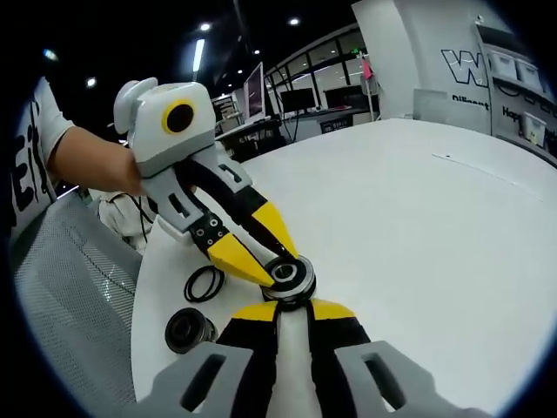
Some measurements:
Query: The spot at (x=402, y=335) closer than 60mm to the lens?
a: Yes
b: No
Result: b: No
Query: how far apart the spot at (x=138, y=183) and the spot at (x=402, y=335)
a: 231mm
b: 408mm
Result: a: 231mm
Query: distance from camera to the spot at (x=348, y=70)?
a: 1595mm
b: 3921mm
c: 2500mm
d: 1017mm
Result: c: 2500mm
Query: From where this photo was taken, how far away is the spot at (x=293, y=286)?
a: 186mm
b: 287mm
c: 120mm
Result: c: 120mm
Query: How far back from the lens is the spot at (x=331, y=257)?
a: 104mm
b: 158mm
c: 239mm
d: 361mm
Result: b: 158mm
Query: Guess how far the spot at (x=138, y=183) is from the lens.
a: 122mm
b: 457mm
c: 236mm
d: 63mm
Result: a: 122mm
